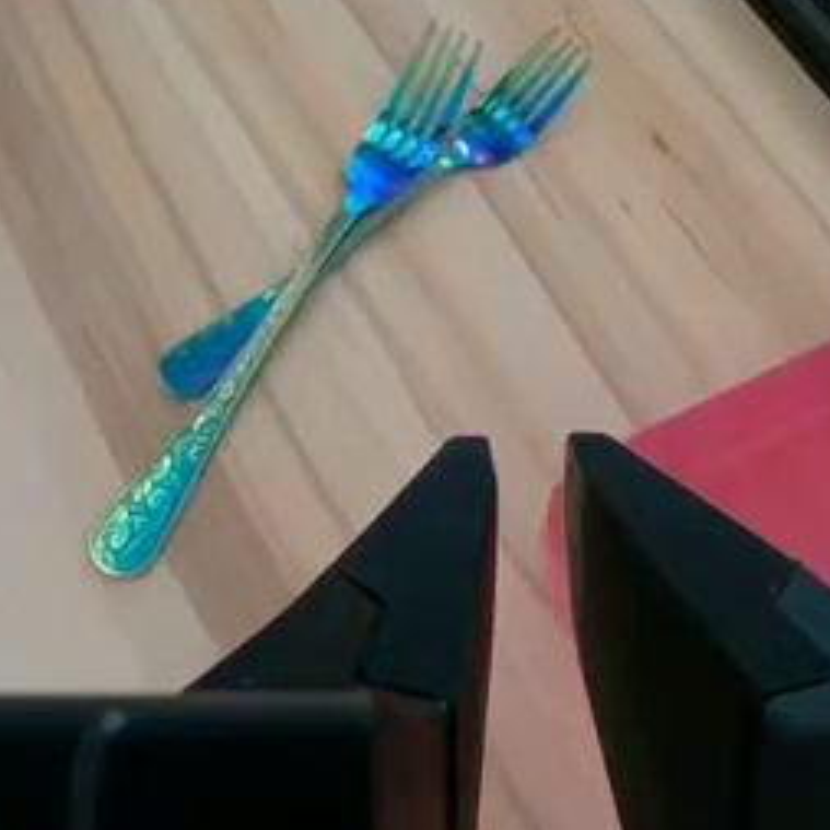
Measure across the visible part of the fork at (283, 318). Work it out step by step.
True size ≈ 21.9 cm
Edge pixels: (113, 575), (468, 39)
Size in pixels = √((468 − 113)² + (575 − 39)²) = 643 px
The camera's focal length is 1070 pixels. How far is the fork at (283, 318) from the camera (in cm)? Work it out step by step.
Depth = focal length × true size / size in pixels = 1070 × 21.9 / 643 = 36.4 cm
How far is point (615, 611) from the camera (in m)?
0.086
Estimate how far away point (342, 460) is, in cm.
32.6
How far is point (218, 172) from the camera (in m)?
0.365
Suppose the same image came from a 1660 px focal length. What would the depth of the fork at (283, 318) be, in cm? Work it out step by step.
Depth = focal length × true size / size in pixels = 1660 × 21.9 / 643 = 56.5 cm
